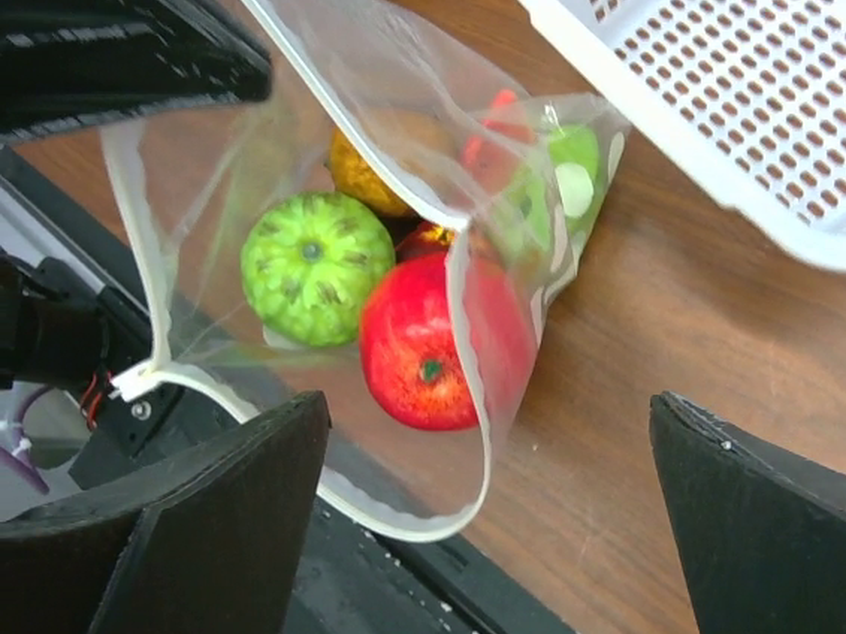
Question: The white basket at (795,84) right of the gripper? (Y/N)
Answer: Y

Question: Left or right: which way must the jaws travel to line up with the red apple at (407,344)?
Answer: left

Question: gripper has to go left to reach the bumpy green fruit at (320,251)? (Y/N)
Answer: Y

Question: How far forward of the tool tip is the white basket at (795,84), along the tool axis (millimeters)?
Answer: 249

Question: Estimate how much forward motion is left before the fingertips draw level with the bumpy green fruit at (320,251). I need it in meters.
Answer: 0.115

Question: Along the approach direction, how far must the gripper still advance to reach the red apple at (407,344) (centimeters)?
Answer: 5.9

